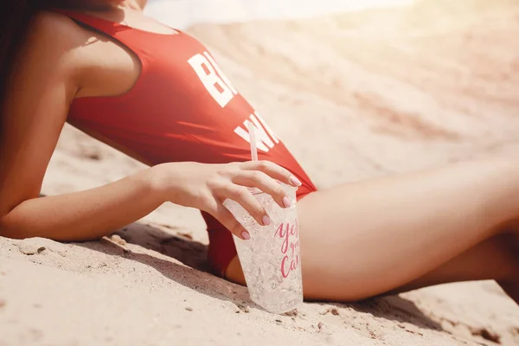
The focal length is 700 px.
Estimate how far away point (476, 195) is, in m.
0.933
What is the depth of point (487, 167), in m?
0.957
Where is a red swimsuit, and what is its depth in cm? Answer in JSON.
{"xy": [181, 114], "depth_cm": 91.7}
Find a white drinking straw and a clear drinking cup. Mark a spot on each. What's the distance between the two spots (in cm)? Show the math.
White drinking straw: pixel (253, 141), depth ≈ 76.3 cm
Clear drinking cup: pixel (272, 253), depth ≈ 77.4 cm
Gap across the image ≈ 12.6 cm
Depth gap = 77.4 - 76.3 = 1.1 cm
Total distance = √(gap across the image² + depth gap²) = √(12.6² + 1.1²) = 12.6 cm
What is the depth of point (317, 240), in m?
0.897
